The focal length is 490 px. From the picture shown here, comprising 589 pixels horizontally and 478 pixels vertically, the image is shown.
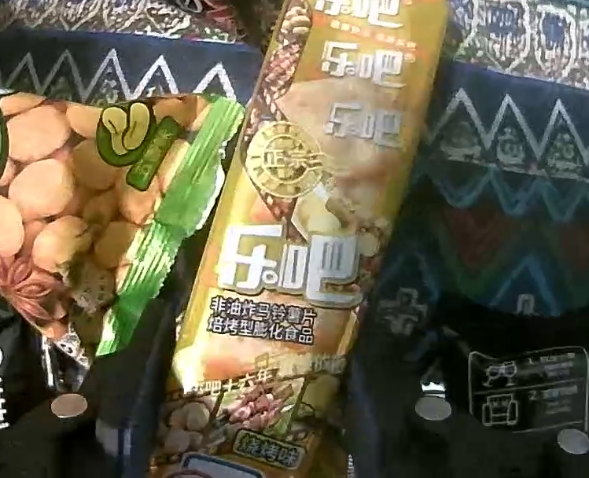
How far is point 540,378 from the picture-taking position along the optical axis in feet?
0.335

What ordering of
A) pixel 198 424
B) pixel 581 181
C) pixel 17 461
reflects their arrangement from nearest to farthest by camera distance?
pixel 17 461 → pixel 198 424 → pixel 581 181

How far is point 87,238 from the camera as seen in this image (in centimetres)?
10.8

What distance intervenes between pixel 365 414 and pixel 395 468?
1.4 cm

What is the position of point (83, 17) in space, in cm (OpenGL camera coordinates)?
(-7.1, 7.4, -14.1)

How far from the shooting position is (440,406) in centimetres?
8.2

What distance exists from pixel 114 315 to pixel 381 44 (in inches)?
3.60

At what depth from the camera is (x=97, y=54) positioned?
0.140 metres

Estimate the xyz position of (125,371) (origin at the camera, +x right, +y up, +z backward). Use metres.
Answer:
(-0.032, -0.026, -0.088)

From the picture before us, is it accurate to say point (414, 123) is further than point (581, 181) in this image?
No

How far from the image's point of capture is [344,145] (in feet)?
0.326

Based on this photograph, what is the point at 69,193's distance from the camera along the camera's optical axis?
104mm

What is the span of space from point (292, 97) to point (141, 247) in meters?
0.052

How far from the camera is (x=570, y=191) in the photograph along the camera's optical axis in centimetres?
12.6

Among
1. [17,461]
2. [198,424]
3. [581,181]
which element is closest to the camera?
[17,461]

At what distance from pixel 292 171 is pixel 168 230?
3.8 cm

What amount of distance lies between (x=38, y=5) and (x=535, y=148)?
17.3cm

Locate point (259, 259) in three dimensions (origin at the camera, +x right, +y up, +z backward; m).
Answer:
(-0.007, -0.004, -0.097)

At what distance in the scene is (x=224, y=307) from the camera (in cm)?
9.6

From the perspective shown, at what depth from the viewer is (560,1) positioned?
0.406 feet

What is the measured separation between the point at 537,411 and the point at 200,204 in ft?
0.317

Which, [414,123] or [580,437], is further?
[414,123]
